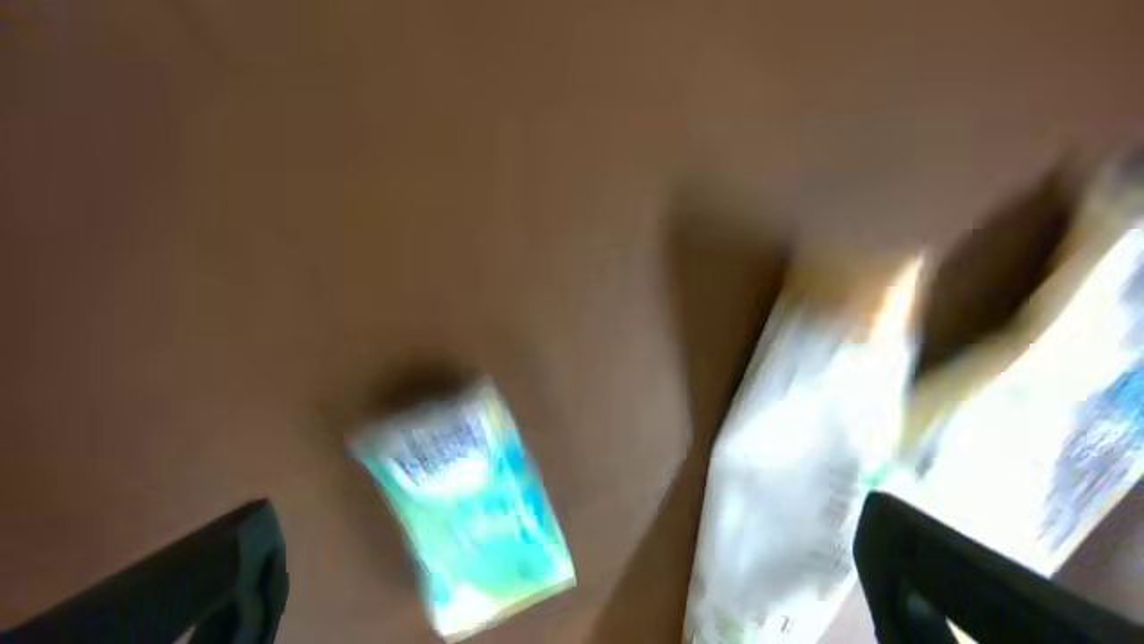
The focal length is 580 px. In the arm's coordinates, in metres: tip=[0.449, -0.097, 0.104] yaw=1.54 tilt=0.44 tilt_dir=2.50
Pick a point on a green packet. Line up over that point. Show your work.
Green packet: at (442, 455)
Where the gripper would land: (493, 399)
Error right in the picture ≈ -0.018 m
Error up in the picture ≈ -0.015 m
Picture right, in the arm's axes = (cos(yaw), sin(yaw)) = (cos(1.54), sin(1.54)) = (0.031, 1.000)
Picture up, in the arm's axes = (-sin(yaw), cos(yaw)) = (-1.000, 0.031)
Move = error right × picture right + error up × picture up = -0.018 × (0.031, 1.000) + (-0.015) × (-1.000, 0.031) = (0.014, -0.018) m
New position = tip + move = (0.449, -0.097) + (0.014, -0.018) = (0.463, -0.115) m
Length of the move = √(0.014² + (-0.018)²) = 0.023 m
Already lined up (within 0.02 m)? 0.023 ≥ 0.02, so no
